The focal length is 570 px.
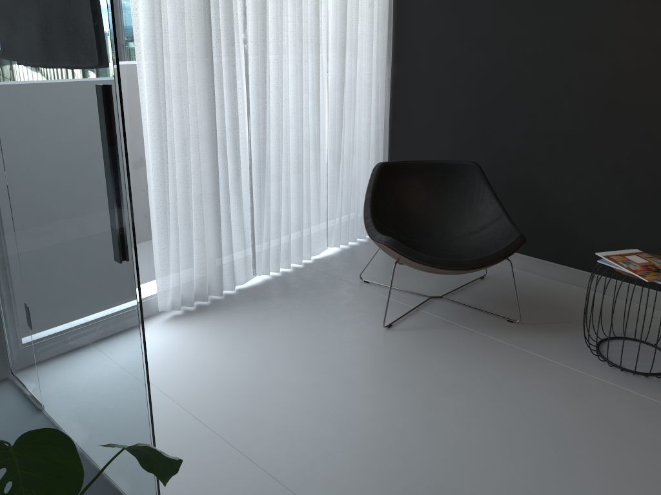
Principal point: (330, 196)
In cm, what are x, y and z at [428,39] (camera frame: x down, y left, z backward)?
(-99, -62, -358)

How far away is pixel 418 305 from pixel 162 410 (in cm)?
139

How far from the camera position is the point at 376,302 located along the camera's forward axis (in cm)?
304

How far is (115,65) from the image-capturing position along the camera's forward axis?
50.2 inches

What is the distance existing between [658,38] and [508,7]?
0.80m

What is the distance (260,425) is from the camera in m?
2.09

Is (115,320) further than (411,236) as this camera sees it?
No

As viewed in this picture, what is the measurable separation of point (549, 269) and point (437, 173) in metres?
0.87

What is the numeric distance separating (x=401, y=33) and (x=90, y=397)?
2.99 m

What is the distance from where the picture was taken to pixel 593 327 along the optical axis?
106 inches

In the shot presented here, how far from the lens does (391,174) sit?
10.5 ft

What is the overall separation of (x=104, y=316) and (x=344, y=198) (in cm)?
247

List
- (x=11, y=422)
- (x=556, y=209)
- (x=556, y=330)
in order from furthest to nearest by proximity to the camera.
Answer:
(x=556, y=209)
(x=556, y=330)
(x=11, y=422)

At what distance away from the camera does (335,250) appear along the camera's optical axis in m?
3.77

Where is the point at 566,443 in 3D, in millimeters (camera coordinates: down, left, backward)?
(868, -830, -2006)

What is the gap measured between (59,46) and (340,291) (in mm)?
2250

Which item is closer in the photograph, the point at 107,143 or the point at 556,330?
the point at 107,143

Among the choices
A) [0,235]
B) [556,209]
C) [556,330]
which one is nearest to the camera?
[0,235]

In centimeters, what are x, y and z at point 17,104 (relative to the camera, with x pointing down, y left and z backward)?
(-18, 63, -114)

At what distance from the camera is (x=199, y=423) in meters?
2.10

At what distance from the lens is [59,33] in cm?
117

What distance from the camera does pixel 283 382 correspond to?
7.70 ft

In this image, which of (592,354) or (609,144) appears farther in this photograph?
(609,144)
